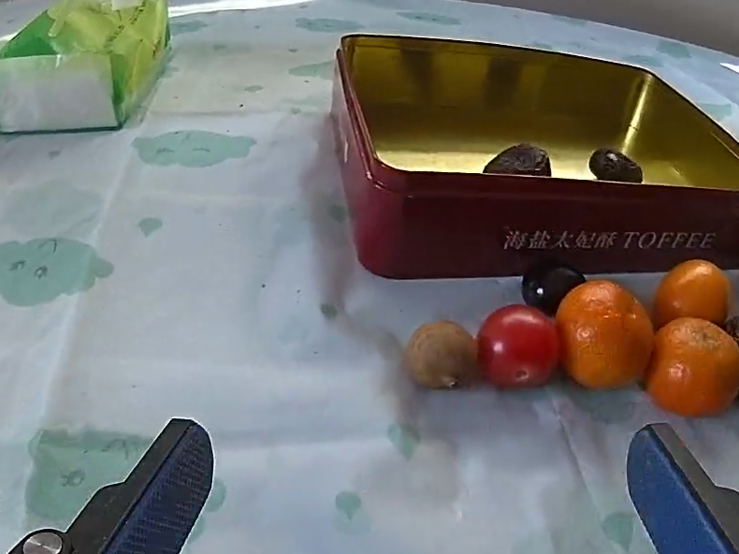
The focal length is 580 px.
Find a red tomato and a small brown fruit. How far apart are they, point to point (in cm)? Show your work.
Red tomato: at (516, 341), depth ≈ 19.6 cm
Small brown fruit: at (439, 353), depth ≈ 19.4 cm
Difference across the image ≈ 2.7 cm
Depth difference = 19.6 - 19.4 = 0.2 cm
Total distance = √(difference across the image² + depth difference²) = √(2.7² + 0.2²) = 2.7 cm
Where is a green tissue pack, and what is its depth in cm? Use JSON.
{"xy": [85, 62], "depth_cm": 28.4}
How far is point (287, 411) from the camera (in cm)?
18.5
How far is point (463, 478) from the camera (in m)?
0.175
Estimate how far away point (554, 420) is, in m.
0.199
